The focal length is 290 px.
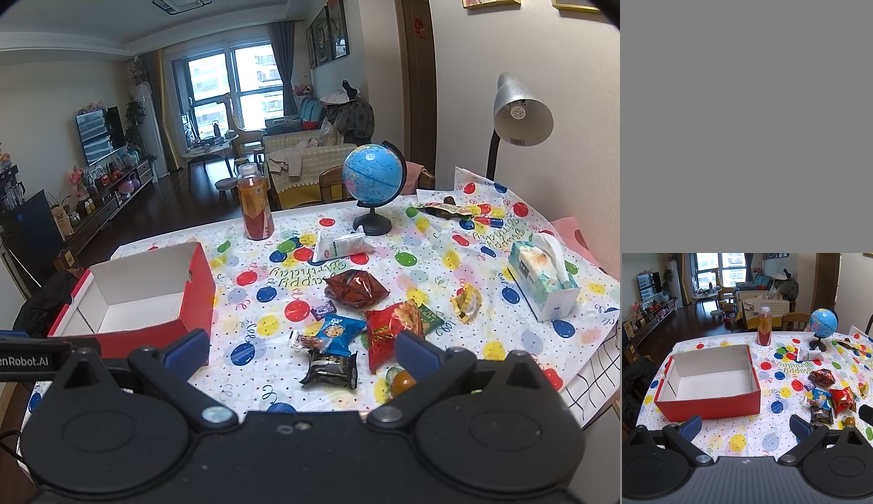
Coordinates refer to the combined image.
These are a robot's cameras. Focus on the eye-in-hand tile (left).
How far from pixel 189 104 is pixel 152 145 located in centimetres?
100.7

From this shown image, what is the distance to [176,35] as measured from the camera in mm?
3081

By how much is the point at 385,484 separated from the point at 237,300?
523mm

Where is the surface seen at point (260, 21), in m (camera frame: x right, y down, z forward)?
(-0.672, -3.709, 3.208)

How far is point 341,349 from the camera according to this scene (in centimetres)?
38.7

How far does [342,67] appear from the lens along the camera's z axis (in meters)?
2.340

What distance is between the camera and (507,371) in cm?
6.6

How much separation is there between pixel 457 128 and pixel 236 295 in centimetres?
113.7

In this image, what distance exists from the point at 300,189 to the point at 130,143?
3392 millimetres

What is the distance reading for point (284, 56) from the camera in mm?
3902

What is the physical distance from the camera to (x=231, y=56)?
3.906 metres

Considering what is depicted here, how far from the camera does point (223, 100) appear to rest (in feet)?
14.099

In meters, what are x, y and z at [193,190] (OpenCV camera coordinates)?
(-1.454, -0.964, 3.508)

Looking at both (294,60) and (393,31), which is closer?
(393,31)

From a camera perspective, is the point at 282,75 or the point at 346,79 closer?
the point at 346,79

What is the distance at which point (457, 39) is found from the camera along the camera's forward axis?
784 millimetres

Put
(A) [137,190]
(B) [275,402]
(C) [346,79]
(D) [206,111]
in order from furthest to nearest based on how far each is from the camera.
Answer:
(D) [206,111]
(A) [137,190]
(C) [346,79]
(B) [275,402]
